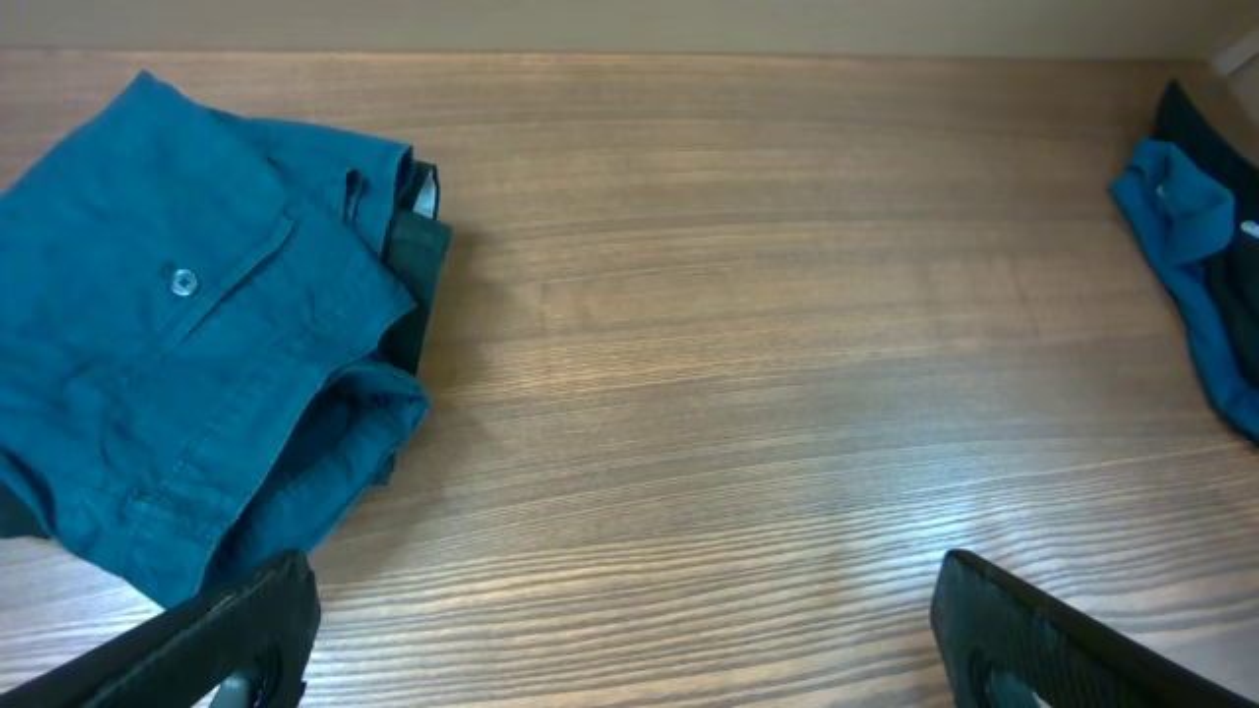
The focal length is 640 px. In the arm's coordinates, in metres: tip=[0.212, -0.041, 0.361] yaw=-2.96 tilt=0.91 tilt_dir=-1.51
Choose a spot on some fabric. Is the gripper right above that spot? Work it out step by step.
Fabric: pixel (211, 410)
Where the gripper would land: (542, 641)
Gap right in the image: about -0.190 m
Gap up in the image: about 0.108 m
Image right, in the arm's axes = (cos(yaw), sin(yaw)) = (cos(-2.96), sin(-2.96)) = (-0.984, -0.181)
Image up, in the arm's axes = (-sin(yaw), cos(yaw)) = (0.181, -0.984)
Move = gap right * image right + gap up * image up = -0.190 * (-0.984, -0.181) + 0.108 * (0.181, -0.984) = (0.207, -0.072) m
New position = tip + move = (0.212, -0.041) + (0.207, -0.072) = (0.419, -0.113) m
Length of the move = sqrt(0.207^2 + (-0.072)^2) = 0.219 m
Lined up (within 0.02 m)? 0.219 >= 0.02, so no
